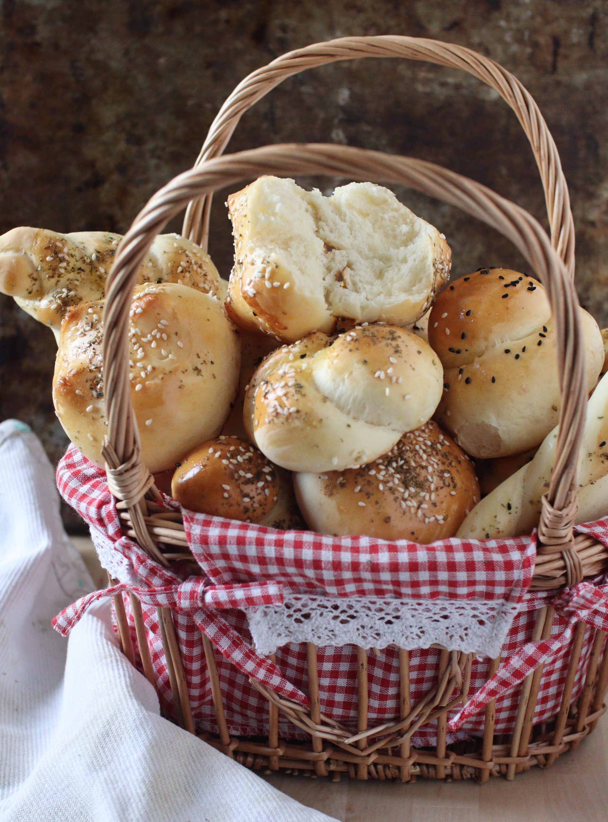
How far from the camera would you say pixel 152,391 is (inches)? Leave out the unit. 20.3
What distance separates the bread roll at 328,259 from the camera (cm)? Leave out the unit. 54.2
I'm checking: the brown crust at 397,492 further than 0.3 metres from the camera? Yes.
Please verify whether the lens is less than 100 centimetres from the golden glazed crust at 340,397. Yes.
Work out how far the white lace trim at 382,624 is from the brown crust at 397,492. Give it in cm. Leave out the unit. 6.1
